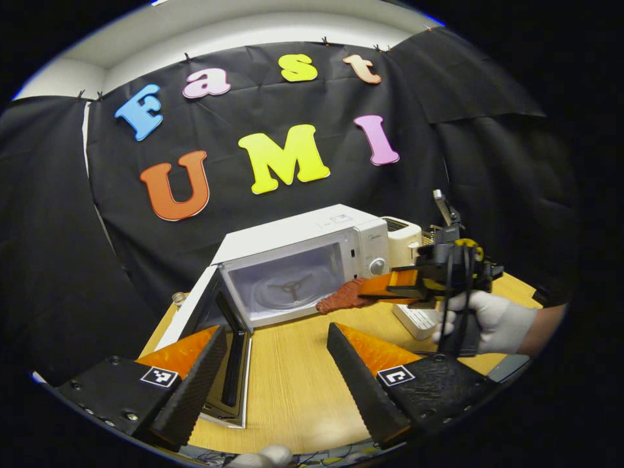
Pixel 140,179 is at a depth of 59.9cm.
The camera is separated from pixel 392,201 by 92.8cm.
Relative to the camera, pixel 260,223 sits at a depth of 81.1cm.
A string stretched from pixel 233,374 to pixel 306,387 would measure 13.9cm.
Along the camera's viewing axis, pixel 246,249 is 42.3cm out.
